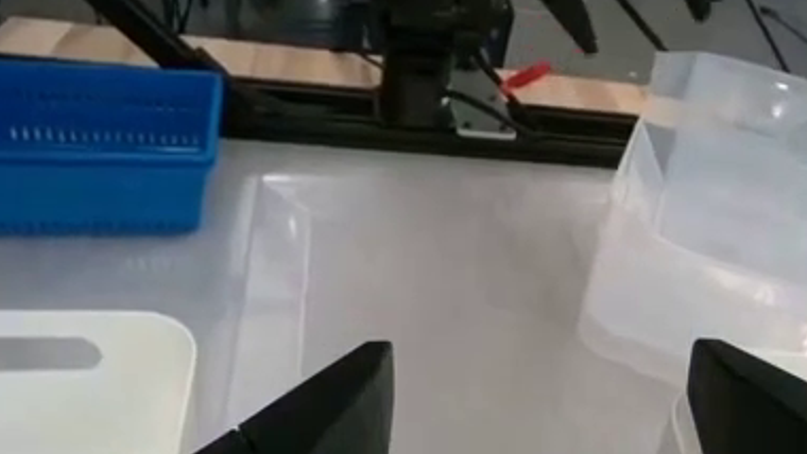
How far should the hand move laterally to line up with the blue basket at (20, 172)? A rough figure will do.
left by 268 mm
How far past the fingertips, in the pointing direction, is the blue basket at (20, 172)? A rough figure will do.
267 mm
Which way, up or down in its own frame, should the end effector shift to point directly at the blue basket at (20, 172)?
down
